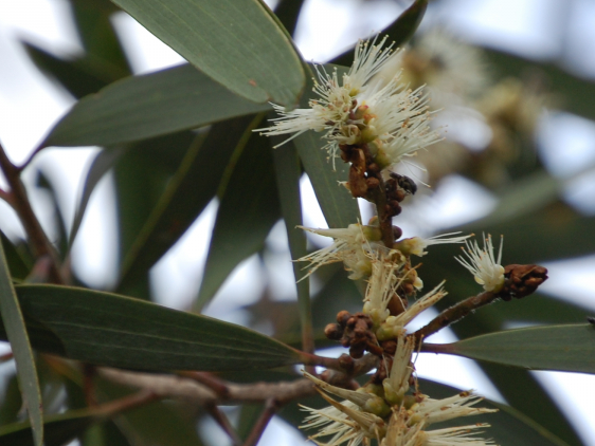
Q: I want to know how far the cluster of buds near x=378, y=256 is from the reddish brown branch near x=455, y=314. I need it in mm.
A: 17
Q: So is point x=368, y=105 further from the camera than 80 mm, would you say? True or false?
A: true
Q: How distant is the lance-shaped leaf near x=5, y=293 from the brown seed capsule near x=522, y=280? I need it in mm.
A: 83
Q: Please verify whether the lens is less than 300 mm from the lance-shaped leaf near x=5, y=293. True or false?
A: true
